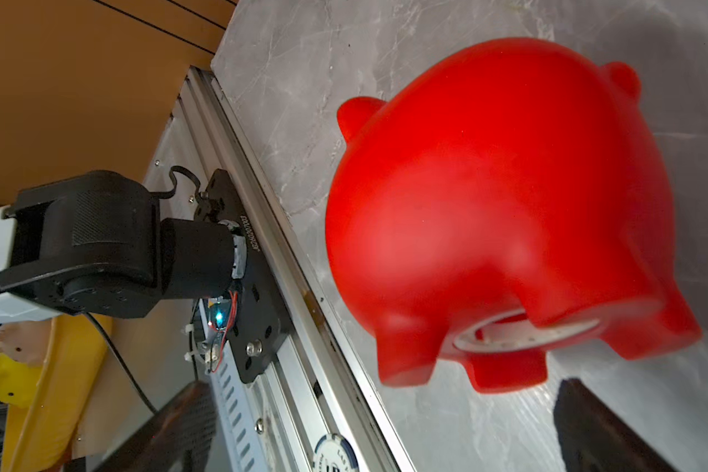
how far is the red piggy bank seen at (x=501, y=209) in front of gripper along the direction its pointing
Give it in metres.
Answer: 0.014 metres.
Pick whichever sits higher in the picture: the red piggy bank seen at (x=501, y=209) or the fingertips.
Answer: The red piggy bank seen at (x=501, y=209).
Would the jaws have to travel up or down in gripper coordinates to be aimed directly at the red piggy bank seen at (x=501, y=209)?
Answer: Up.
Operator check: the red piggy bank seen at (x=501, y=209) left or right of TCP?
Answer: Right.
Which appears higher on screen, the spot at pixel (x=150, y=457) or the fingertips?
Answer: The fingertips.
